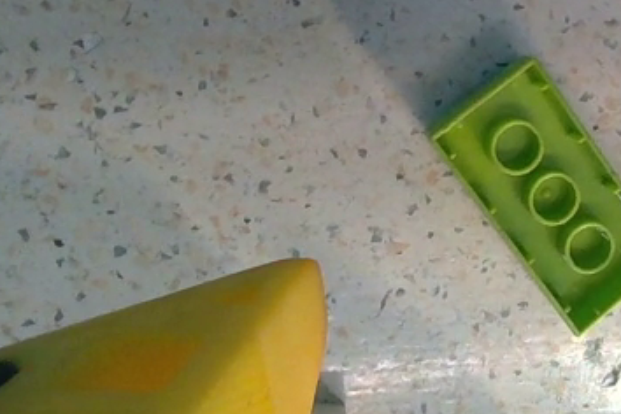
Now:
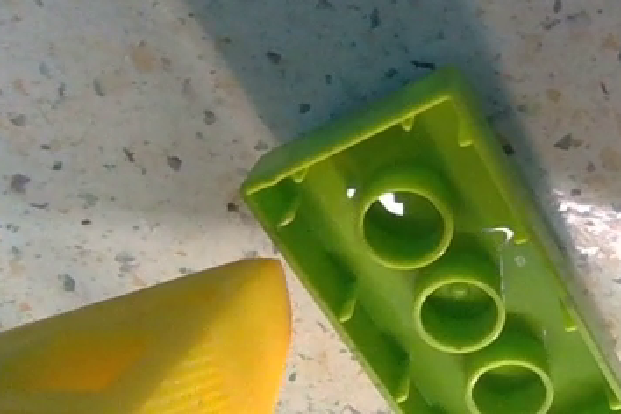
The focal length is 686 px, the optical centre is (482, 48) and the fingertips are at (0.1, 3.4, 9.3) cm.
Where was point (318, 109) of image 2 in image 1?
[446, 102]
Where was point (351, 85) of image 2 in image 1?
[463, 83]
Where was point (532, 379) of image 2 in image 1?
[600, 237]
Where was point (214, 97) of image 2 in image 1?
[385, 105]
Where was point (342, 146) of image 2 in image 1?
[475, 106]
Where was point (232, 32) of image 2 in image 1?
[394, 63]
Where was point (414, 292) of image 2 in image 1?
[527, 189]
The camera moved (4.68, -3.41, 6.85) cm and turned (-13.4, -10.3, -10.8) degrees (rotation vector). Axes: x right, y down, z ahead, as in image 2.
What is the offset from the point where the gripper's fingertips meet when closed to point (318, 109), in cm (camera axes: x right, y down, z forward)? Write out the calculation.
Same point in image 1: (446, 102)
Lens distortion: small
Without the rotation = (446, 102) rotated by (13.4, 10.3, 10.8) degrees = (576, -55)
Parallax in x = 576 - 318 = 258 px
Pixels from centre = 576 - 482 = 94 px
Depth = (focal length · move right - pixels from centre · move ahead) / parallax = (686 · 4.68 - 94 · 6.85) / 258 = (3210.48 - 643.9) / 258 = 2566.58 / 258 = 9.9 cm
Right of the camera = (x - centre x) · depth / focal length = (318 - 482) · 9.9 / 686 = -2.4 cm
Down from the camera = (y - centre y) · depth / focal length = (109 - 48) · 9.9 / 686 = 0.9 cm
Offset = (right, down, depth) - fingertips = (-2.4, 0.9, 9.9) - (0.1, 3.4, 9.3) = (-2.5, -2.5, 0.6) cm
Would the fingertips close on that exact spot? no
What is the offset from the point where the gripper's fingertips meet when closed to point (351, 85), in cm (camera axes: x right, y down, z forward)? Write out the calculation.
Same point in image 1: (463, 83)
Lens distortion: small
Without the rotation = (463, 83) rotated by (13.4, 10.3, 10.8) degrees = (597, -71)
Parallax in x = 597 - 351 = 246 px
Pixels from centre = 597 - 482 = 115 px
Depth = (focal length · move right - pixels from centre · move ahead) / parallax = (686 · 4.68 - 115 · 6.85) / 246 = (3210.48 - 787.75) / 246 = 2422.73 / 246 = 9.8 cm
Right of the camera = (x - centre x) · depth / focal length = (351 - 482) · 9.8 / 686 = -1.9 cm
Down from the camera = (y - centre y) · depth / focal length = (85 - 48) · 9.8 / 686 = 0.5 cm
Offset = (right, down, depth) - fingertips = (-1.9, 0.5, 9.8) - (0.1, 3.4, 9.3) = (-2.0, -2.9, 0.5) cm
Would the fingertips close on that exact spot? no
